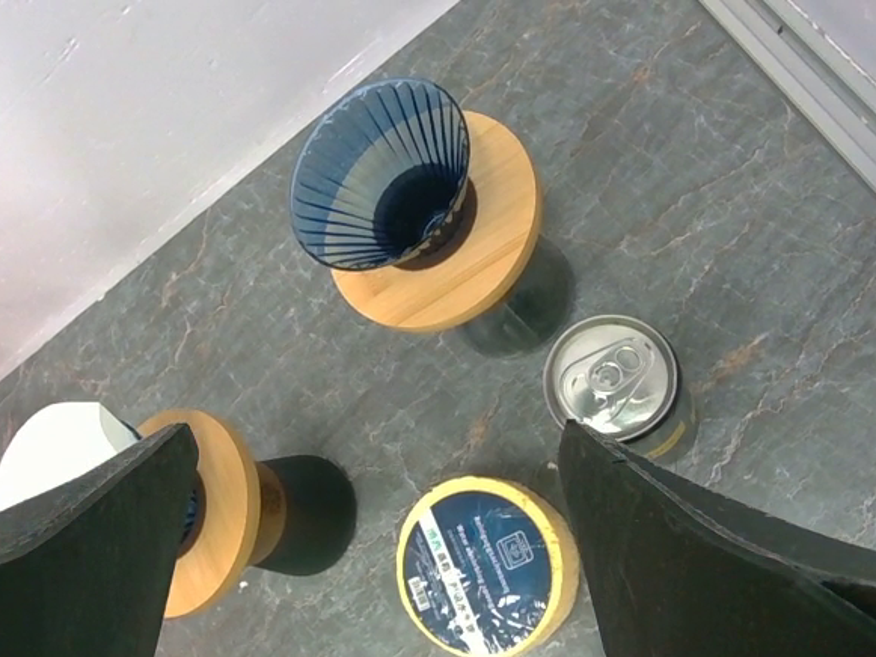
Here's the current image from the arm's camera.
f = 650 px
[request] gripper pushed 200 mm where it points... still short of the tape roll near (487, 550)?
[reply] No
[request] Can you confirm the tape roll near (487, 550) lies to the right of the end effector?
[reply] Yes
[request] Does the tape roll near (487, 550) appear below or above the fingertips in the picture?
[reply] Below
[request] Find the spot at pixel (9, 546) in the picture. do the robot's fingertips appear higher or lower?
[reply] Higher
